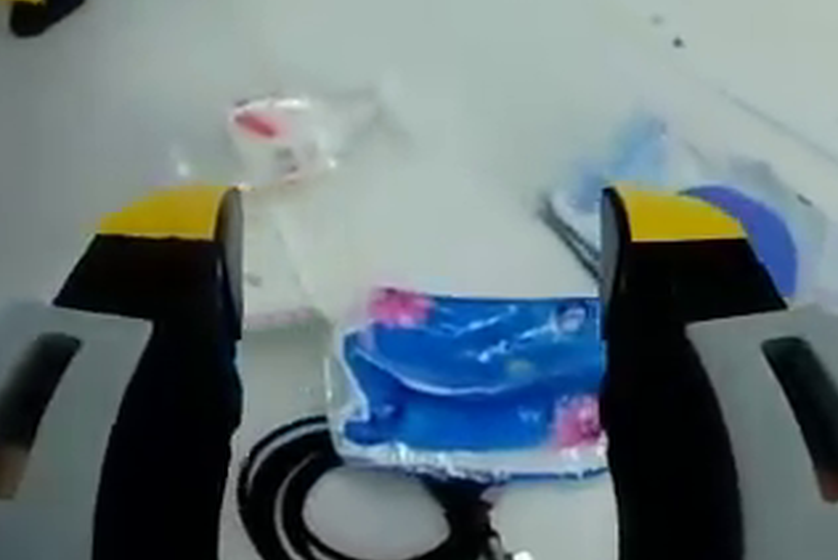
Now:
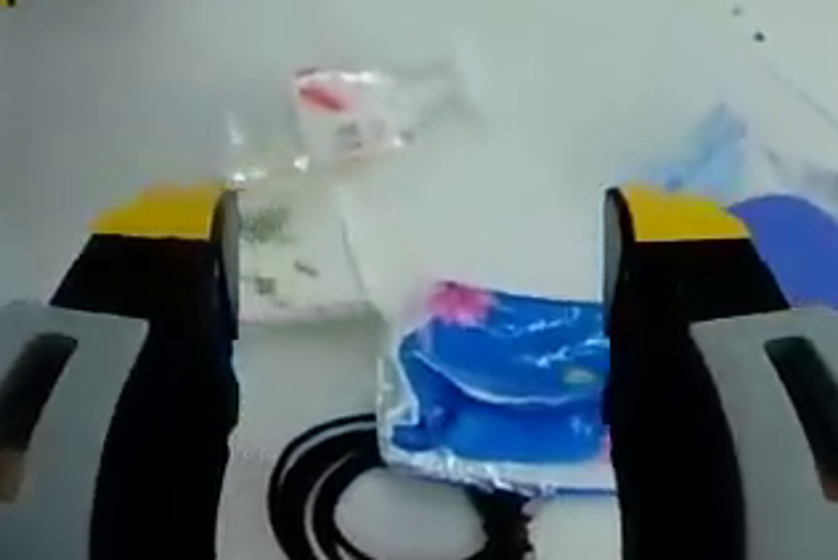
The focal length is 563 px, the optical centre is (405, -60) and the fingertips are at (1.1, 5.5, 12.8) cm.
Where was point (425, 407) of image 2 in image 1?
[375, 405]
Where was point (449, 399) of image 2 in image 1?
[396, 395]
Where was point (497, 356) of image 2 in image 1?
[438, 353]
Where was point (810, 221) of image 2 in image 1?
[741, 209]
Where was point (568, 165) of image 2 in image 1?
[498, 175]
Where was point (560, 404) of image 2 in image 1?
[500, 393]
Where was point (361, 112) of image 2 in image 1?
[295, 137]
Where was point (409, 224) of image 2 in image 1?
[345, 238]
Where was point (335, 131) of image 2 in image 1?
[272, 156]
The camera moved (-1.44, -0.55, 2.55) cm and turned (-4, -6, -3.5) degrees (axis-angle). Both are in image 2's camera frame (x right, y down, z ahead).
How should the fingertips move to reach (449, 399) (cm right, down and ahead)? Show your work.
In image 1: (396, 395)
Lens distortion: too large to triangulate
Estimated depth ≈ 18.1 cm
Right of the camera ≈ 1.9 cm
Down from the camera ≈ 19.7 cm
From the fingertips = (right, down, depth) - fingertips = (1.9, 19.7, 18.1) - (1.1, 5.5, 12.8) = (0.8, 14.2, 5.3) cm
Would closing now pinch that exact spot? no
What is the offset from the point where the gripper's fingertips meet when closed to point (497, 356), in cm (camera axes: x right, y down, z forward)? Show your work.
In image 1: (438, 353)
Lens distortion: too large to triangulate
Estimated depth ≈ 20.5 cm
Right of the camera ≈ 4.2 cm
Down from the camera ≈ 19.3 cm
From the fingertips = (right, down, depth) - fingertips = (4.2, 19.3, 20.5) - (1.1, 5.5, 12.8) = (3.1, 13.8, 7.7) cm
Would closing now pinch that exact spot? no
